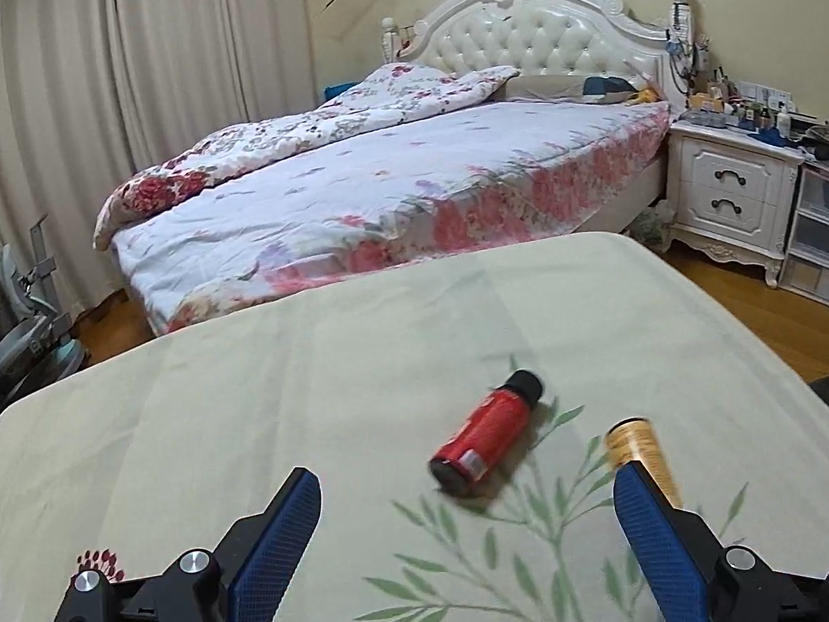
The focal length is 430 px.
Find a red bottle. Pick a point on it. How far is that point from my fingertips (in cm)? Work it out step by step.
Where the fingertips would meet: at (465, 471), depth: about 13.1 cm
Red bottle: at (466, 459), depth: about 17.4 cm
Ahead = object depth - fingertip depth = 17.4 - 13.1 = 4.3 cm
Right of the fingertips: about 0.0 cm
Down from the fingertips: about 0.6 cm
Straight-line distance = sqrt(ahead^2 + right^2 + down^2) = sqrt(4.3^2 + 0.0^2 + 0.6^2) = 4.3 cm
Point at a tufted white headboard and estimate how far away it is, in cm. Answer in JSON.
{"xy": [531, 22], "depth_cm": 160.0}
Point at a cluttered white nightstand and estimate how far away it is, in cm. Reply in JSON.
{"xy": [732, 186], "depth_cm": 124.9}
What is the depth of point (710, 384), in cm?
21.4
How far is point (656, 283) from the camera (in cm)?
29.7
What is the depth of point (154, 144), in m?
1.743
